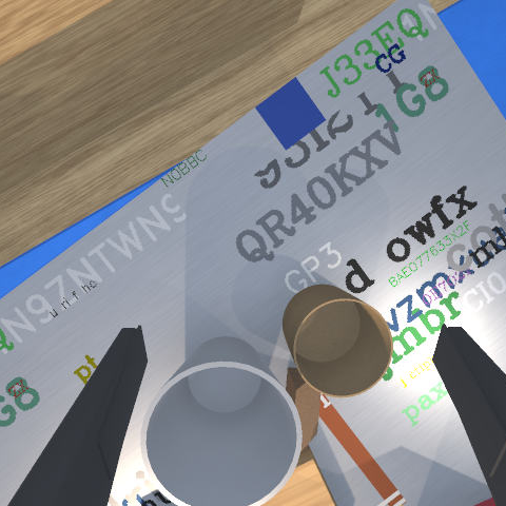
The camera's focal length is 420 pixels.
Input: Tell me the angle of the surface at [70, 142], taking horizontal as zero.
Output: 90°
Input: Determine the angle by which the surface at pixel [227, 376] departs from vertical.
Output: 90°
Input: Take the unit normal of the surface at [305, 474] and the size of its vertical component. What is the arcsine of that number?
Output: 90°
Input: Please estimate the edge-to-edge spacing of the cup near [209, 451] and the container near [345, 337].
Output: 1.3 centimeters
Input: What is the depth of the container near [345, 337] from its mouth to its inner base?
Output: 6.0 centimeters
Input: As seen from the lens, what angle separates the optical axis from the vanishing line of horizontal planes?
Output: 85°
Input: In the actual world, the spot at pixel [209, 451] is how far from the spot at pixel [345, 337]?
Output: 12.6 centimeters
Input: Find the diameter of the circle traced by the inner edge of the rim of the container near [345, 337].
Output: 6.0 centimeters
